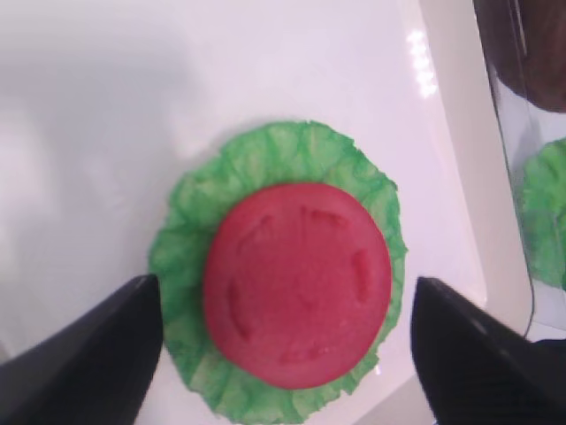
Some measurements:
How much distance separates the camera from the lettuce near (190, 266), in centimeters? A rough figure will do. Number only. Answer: 16
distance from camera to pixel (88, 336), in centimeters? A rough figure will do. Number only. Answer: 9
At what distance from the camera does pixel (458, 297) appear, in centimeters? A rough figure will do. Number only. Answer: 10
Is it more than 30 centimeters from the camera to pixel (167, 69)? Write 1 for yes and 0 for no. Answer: 0
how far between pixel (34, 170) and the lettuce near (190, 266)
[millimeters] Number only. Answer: 63
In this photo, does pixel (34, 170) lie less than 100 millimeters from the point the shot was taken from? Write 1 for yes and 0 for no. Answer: 0
